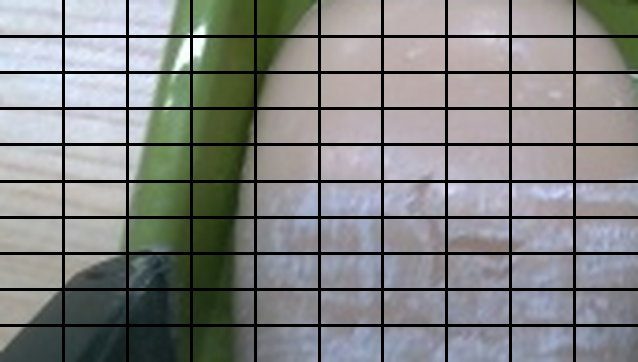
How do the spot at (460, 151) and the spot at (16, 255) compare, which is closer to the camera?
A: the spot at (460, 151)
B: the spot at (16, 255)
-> A
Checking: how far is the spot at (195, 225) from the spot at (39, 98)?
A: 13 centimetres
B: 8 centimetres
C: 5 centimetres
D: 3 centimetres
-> C
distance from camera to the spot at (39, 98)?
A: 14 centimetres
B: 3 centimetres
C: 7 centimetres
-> A
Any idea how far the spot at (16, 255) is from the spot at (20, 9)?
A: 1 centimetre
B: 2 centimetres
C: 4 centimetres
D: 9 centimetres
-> C
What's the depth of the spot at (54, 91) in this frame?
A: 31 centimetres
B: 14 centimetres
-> B
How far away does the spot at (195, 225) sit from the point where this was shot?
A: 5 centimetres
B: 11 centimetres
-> B
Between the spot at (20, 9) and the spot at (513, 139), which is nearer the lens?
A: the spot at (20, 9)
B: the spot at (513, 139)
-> B
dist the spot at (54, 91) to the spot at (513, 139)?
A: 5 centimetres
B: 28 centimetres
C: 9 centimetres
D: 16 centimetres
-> C
